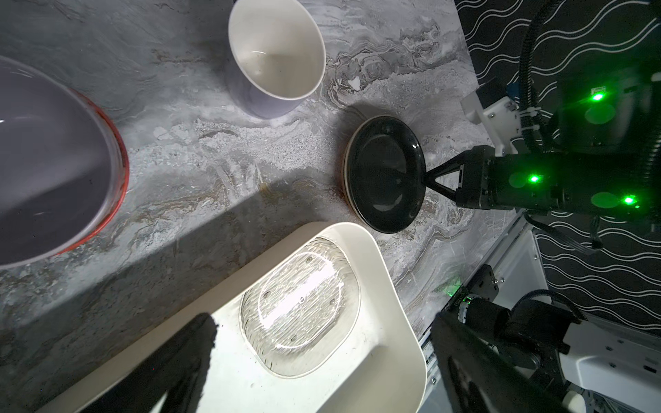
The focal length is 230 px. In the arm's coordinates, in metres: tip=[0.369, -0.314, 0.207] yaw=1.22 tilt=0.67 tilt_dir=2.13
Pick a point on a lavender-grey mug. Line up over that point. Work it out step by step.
Lavender-grey mug: at (276, 67)
Going straight down, the gripper lands at: (248, 247)
Offset right in the picture ~ 0.028 m
Offset up in the picture ~ 0.201 m
Picture right, in the arm's axes = (cos(yaw), sin(yaw)) = (cos(1.22), sin(1.22)) = (0.344, 0.939)
Picture up, in the arm's axes = (-sin(yaw), cos(yaw)) = (-0.939, 0.344)
Move = offset right * picture right + offset up * picture up = 0.028 * (0.344, 0.939) + 0.201 * (-0.939, 0.344) = (-0.179, 0.095) m
Goal = tip + move = (0.369, -0.314) + (-0.179, 0.095) = (0.190, -0.219) m
Length of the move = sqrt((-0.179)**2 + 0.095**2) = 0.203 m
Already lined up (within 0.02 m)? 0.203 >= 0.02, so no
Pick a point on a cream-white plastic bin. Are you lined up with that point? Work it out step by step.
Cream-white plastic bin: at (373, 376)
Going straight down, the gripper lands at: (248, 247)
Offset right in the picture ~ 0.171 m
Offset up in the picture ~ -0.183 m
Picture right, in the arm's axes = (cos(yaw), sin(yaw)) = (cos(1.22), sin(1.22)) = (0.344, 0.939)
Picture up, in the arm's axes = (-sin(yaw), cos(yaw)) = (-0.939, 0.344)
Move = offset right * picture right + offset up * picture up = 0.171 * (0.344, 0.939) + (-0.183) * (-0.939, 0.344) = (0.231, 0.098) m
Goal = tip + move = (0.369, -0.314) + (0.231, 0.098) = (0.600, -0.216) m
Length of the move = sqrt(0.231**2 + 0.098**2) = 0.251 m
Lined up (within 0.02 m)? 0.251 >= 0.02, so no
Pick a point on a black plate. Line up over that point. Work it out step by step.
Black plate: at (384, 158)
Going straight down, the gripper lands at: (248, 247)
Offset right in the picture ~ 0.195 m
Offset up in the picture ~ 0.112 m
Picture right, in the arm's axes = (cos(yaw), sin(yaw)) = (cos(1.22), sin(1.22)) = (0.344, 0.939)
Picture up, in the arm's axes = (-sin(yaw), cos(yaw)) = (-0.939, 0.344)
Move = offset right * picture right + offset up * picture up = 0.195 * (0.344, 0.939) + 0.112 * (-0.939, 0.344) = (-0.038, 0.222) m
Goal = tip + move = (0.369, -0.314) + (-0.038, 0.222) = (0.331, -0.092) m
Length of the move = sqrt((-0.038)**2 + 0.222**2) = 0.225 m
Already lined up (within 0.02 m)? 0.225 >= 0.02, so no
